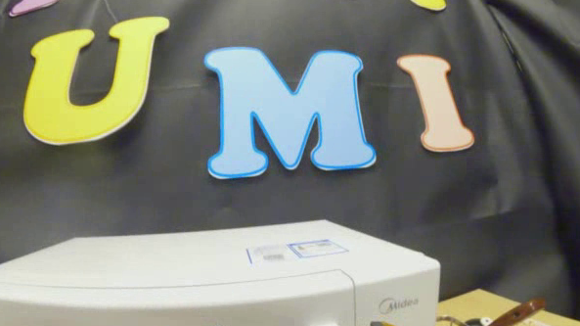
the white microwave oven at column 177, row 311 distance from viewpoint (inches) = 7
point column 498, row 82 or the dark-handled utensil at column 510, row 316 in front = dark-handled utensil at column 510, row 316
more distant: point column 383, row 226 or point column 387, row 66 = point column 387, row 66
spatial distance the white microwave oven at column 177, row 311 to point column 558, row 162 (inches) = 43
farther from lens, point column 169, row 211 or point column 68, row 256 = point column 169, row 211
